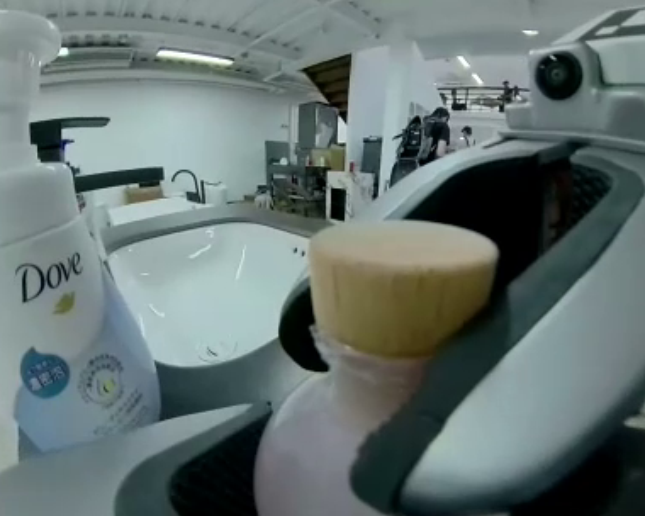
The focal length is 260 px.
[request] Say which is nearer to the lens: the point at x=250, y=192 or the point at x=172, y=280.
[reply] The point at x=172, y=280.
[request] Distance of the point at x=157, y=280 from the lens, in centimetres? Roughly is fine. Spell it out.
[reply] Forty-seven centimetres.
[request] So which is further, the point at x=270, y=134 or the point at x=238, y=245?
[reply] The point at x=270, y=134.
